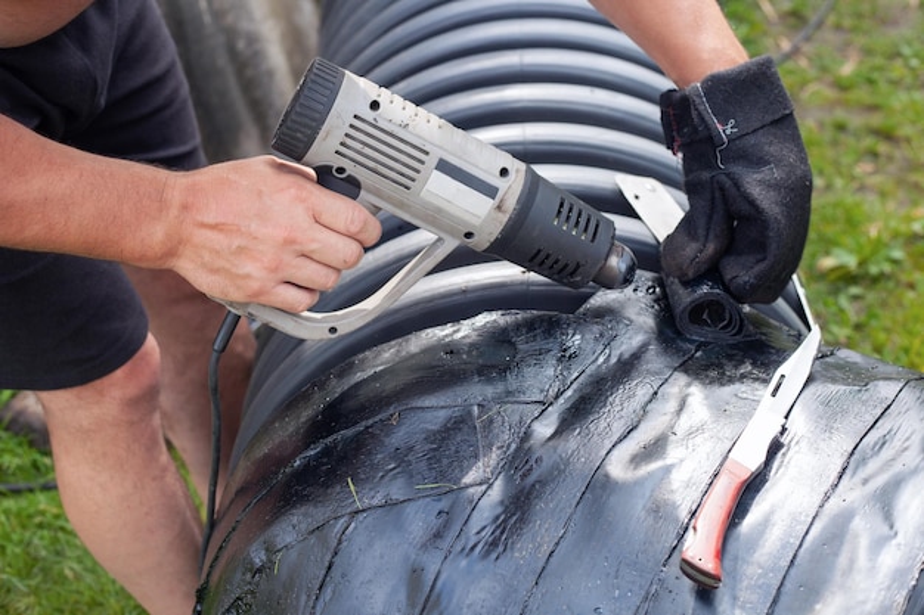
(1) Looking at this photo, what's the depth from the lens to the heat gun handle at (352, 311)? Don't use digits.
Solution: One hundred nine centimetres
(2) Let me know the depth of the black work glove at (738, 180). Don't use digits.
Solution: One hundred nine centimetres
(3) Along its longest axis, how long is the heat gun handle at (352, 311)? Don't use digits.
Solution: Sixteen centimetres
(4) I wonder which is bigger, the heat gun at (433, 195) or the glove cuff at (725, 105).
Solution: The heat gun
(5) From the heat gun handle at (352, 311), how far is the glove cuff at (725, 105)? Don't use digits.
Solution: Twenty-nine centimetres
